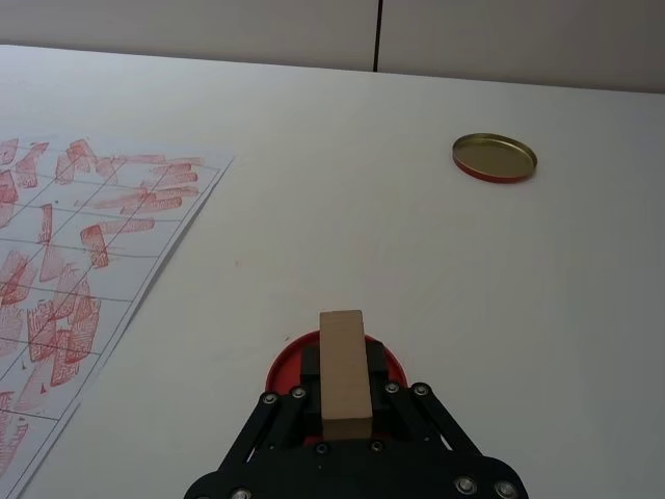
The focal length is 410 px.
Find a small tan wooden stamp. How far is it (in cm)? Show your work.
Pixel: (344, 348)
Endpoints: (320, 376), (368, 373)
Span in the image = √((368 - 320)² + (376 - 373)²) = 48 px
True span ≈ 1.8 cm
Distance from the camera = focal length × true span / span in the image = 410 × 1.8 / 48 = 15.4 cm
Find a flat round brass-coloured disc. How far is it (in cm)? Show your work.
Pixel: (495, 156)
Endpoints: (452, 150), (536, 166)
Span in the image = √((536 - 452)² + (166 - 150)²) = 86 px
True span ≈ 6.4 cm
Distance from the camera = focal length × true span / span in the image = 410 × 6.4 / 86 = 30.5 cm
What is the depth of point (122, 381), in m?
0.192
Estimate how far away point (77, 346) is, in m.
0.203
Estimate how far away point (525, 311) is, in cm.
22.3
